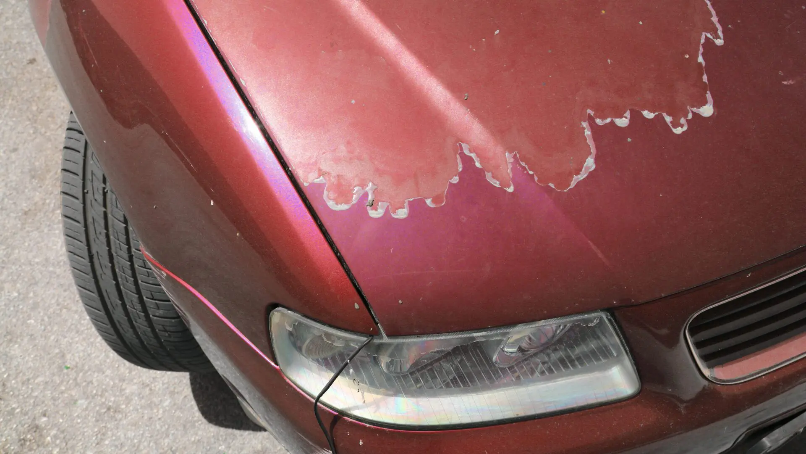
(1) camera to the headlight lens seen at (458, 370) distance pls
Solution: I'd say 4.0 ft.
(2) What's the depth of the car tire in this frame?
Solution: Maybe 5.2 ft.
